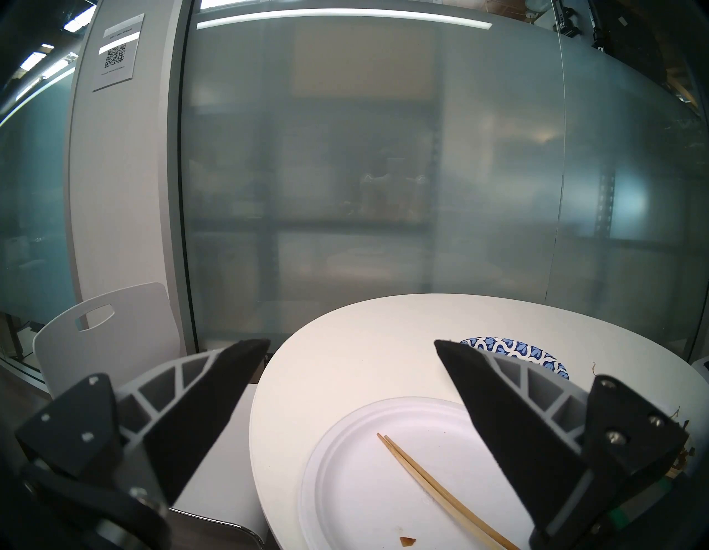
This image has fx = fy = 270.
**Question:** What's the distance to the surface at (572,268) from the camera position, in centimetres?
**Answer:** roughly 93.3 centimetres

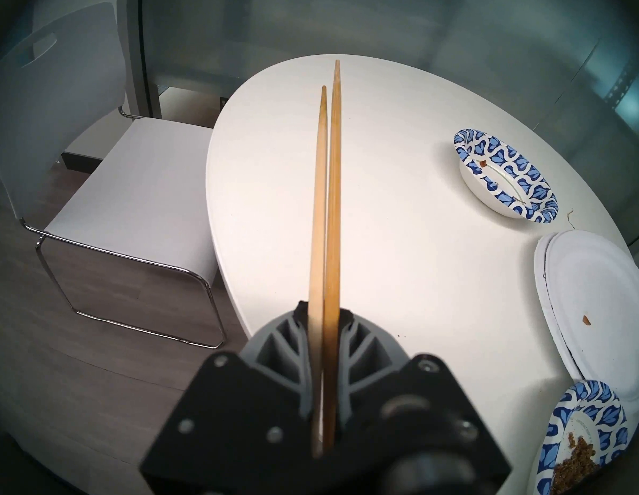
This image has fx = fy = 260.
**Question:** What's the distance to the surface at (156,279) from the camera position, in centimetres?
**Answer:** roughly 89.9 centimetres

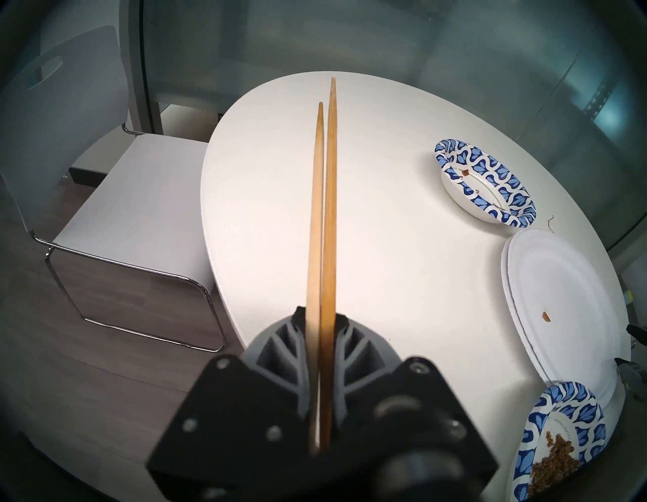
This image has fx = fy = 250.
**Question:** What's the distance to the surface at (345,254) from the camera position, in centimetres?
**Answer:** roughly 23.9 centimetres

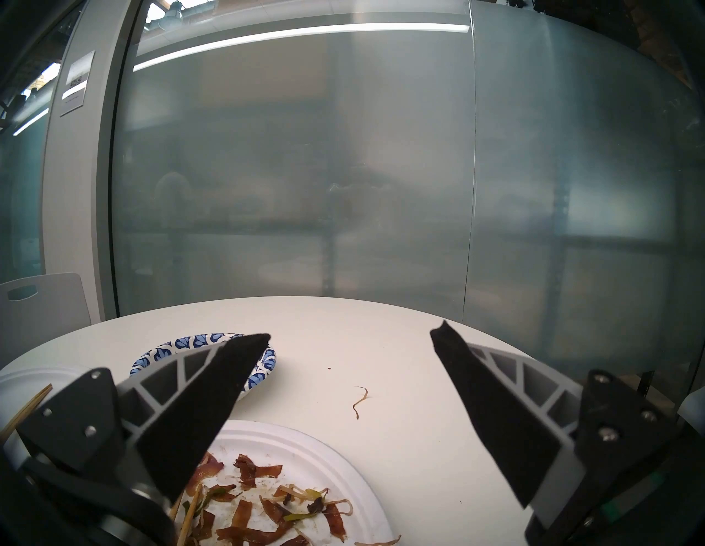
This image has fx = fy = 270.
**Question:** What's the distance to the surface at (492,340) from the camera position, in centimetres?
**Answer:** roughly 51.0 centimetres

